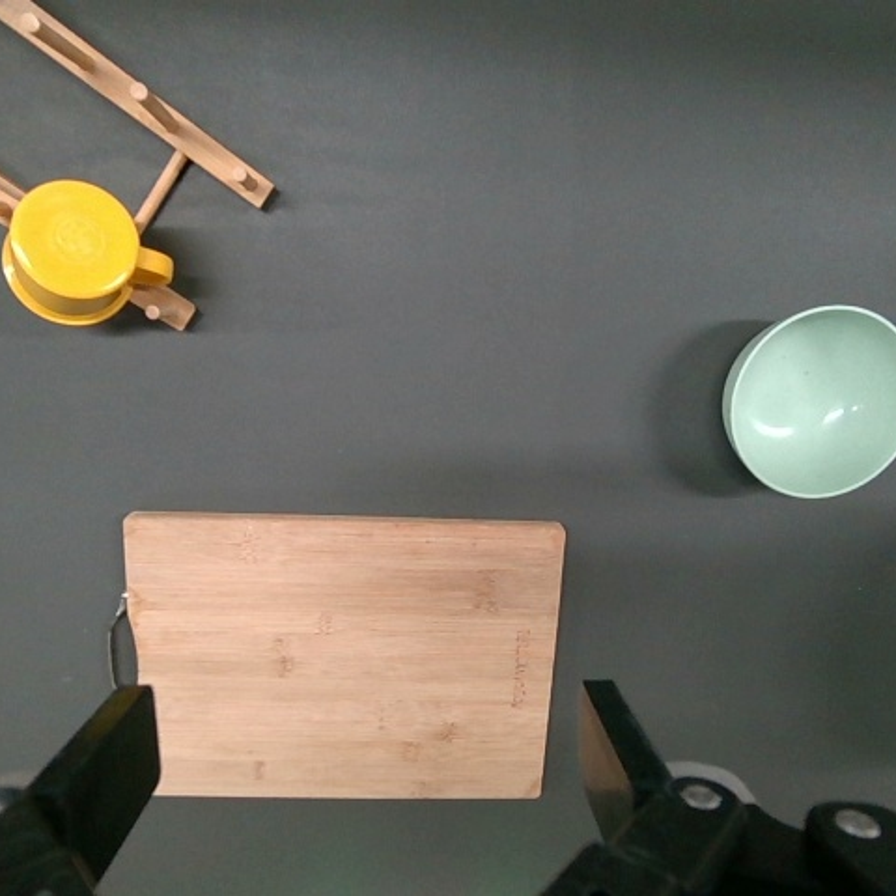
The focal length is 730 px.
[request] Measure the width of the wooden cutting board from the image. A rough figure will do.
[reply] 33cm
[request] From where this photo was taken, how far away is the wooden cutting board? A rough figure will do.
[reply] 57cm
